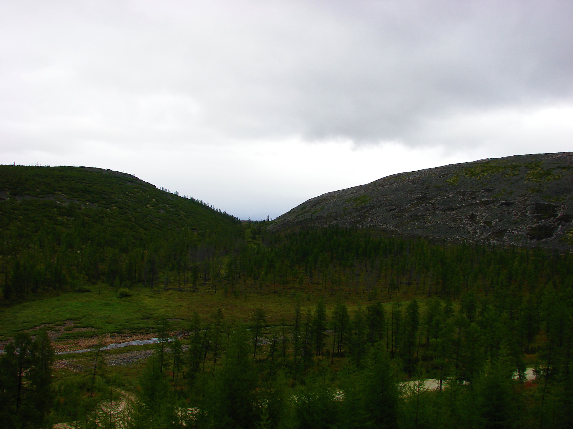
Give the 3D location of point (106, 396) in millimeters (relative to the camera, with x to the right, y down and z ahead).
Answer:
(-20393, 20663, 34281)

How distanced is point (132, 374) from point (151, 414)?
71.5 feet

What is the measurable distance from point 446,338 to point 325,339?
30163 mm

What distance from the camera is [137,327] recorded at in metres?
73.9

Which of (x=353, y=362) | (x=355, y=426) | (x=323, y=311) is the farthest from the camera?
(x=323, y=311)

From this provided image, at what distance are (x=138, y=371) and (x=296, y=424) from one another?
113 feet

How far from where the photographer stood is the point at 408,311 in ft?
198

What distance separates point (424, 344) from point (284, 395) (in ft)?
138

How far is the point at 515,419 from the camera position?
30.5 m

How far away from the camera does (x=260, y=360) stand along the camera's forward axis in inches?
2060

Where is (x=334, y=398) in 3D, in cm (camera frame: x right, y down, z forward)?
(523, 1985, 3272)

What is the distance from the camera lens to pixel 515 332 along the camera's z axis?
56375mm

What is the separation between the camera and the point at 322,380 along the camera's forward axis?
106ft

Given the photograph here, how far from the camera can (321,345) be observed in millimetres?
61312

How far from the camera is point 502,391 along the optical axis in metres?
30.2

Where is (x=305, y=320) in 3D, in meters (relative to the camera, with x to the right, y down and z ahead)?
(4.63, 26.42, 75.31)

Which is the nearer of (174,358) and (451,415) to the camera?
(451,415)

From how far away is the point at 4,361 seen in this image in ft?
102

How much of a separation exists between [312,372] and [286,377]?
4558mm

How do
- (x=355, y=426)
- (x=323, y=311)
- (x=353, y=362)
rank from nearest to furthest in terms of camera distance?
(x=355, y=426), (x=353, y=362), (x=323, y=311)

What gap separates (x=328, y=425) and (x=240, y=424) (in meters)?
9.39

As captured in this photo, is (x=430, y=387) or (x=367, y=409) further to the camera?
(x=430, y=387)
